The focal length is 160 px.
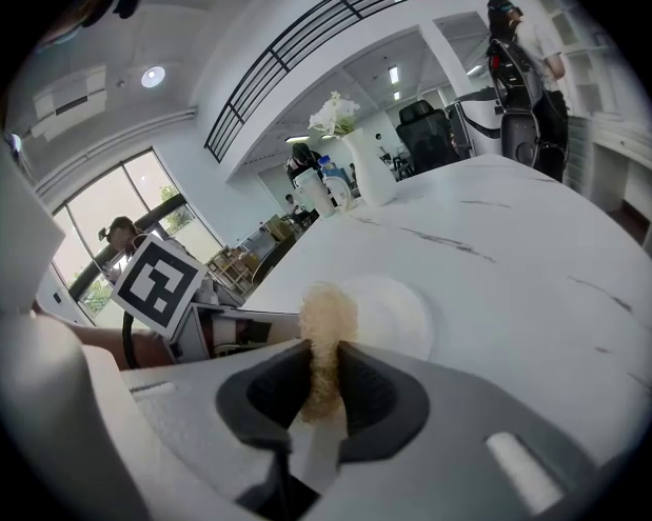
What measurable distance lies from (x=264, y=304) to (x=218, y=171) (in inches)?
195.78

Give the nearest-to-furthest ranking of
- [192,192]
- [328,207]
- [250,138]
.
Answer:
[328,207] → [250,138] → [192,192]

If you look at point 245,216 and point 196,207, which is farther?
point 245,216

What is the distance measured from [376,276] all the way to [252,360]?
173mm

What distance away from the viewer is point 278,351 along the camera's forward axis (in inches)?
3.36

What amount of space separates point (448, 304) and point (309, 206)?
1.848 ft

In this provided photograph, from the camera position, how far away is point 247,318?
135 millimetres

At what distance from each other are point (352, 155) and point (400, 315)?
1.310 feet

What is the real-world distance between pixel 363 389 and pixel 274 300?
280 millimetres

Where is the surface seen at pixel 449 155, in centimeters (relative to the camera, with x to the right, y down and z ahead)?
(121.4, -104.6, 116.6)

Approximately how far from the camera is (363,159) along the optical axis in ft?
1.17

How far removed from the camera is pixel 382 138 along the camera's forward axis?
4221 mm

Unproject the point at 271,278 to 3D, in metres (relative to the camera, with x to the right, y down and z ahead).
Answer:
(-0.151, 0.049, 0.425)

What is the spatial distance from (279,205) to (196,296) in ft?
17.02

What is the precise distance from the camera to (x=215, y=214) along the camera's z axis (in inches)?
136.08

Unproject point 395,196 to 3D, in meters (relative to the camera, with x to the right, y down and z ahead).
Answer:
(0.187, -0.174, 0.393)

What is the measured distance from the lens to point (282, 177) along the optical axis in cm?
499.6

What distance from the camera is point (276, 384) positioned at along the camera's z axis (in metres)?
0.07

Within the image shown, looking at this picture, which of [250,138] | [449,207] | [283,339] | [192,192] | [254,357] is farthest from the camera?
[192,192]

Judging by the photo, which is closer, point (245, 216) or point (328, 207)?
point (328, 207)

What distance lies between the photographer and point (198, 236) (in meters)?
3.41

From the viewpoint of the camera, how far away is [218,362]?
0.205 feet

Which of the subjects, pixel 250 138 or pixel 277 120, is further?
pixel 250 138
